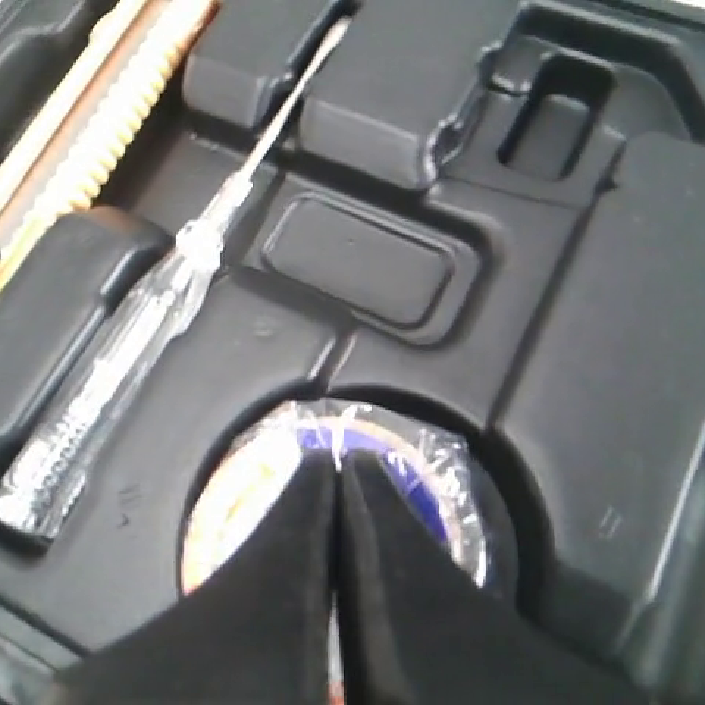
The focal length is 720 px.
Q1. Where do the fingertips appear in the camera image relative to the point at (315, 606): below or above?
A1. Above.

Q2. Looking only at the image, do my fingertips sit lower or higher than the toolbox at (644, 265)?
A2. Lower.

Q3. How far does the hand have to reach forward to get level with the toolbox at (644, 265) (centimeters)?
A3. 3.2

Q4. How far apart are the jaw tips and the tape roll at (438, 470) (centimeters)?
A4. 2.1

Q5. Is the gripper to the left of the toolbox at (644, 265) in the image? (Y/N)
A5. Y.

